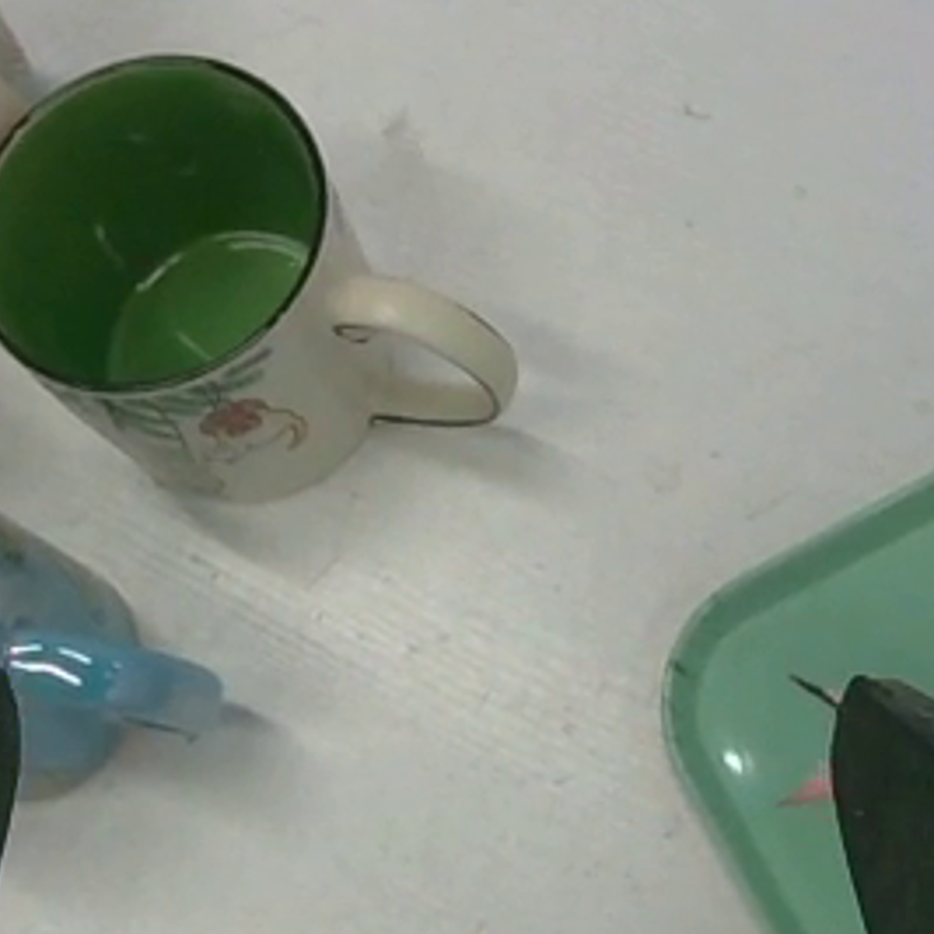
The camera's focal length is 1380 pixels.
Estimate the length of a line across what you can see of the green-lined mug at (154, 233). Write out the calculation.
Actual span ≈ 14.1 cm
Edge pixels: (36, 106), (354, 450)
Apparent span = √((354 - 36)² + (450 - 106)²) = 468 px
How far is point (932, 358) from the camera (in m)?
0.45
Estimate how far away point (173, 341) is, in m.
0.48
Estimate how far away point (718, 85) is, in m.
0.48
